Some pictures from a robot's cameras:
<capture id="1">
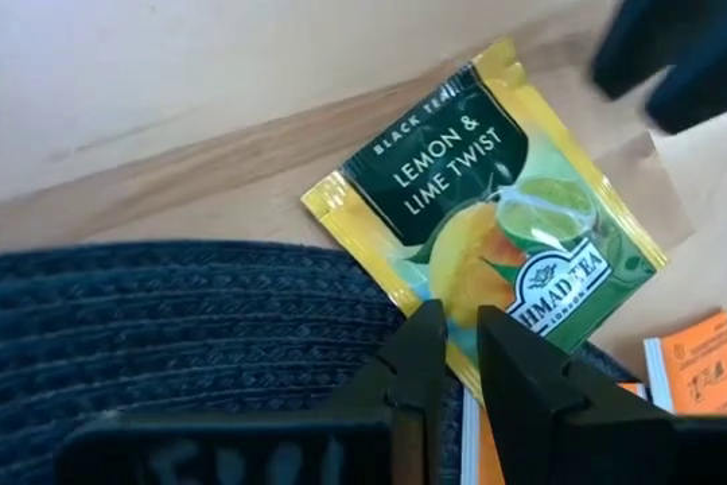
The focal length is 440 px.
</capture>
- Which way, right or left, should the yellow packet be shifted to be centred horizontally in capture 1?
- Left
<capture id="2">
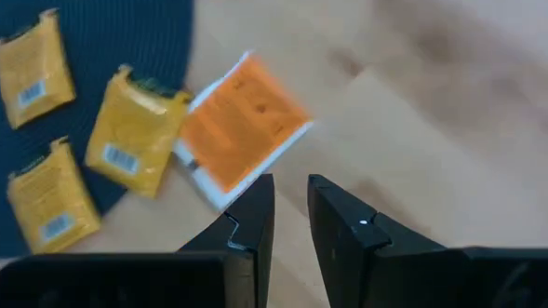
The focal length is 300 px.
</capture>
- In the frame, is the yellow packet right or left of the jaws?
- Left
